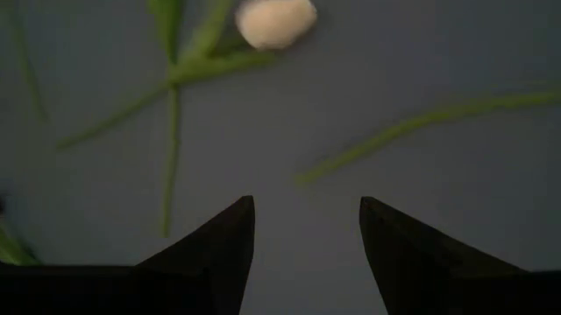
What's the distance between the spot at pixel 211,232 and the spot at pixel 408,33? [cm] 16.7 centimeters
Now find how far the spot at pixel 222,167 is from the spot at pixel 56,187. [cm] 24.4 centimeters
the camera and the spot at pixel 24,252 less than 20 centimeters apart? no
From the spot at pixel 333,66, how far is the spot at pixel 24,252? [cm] 48.4 centimeters
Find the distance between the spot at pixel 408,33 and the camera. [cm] 17.2 centimeters
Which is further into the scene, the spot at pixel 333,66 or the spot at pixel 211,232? the spot at pixel 333,66
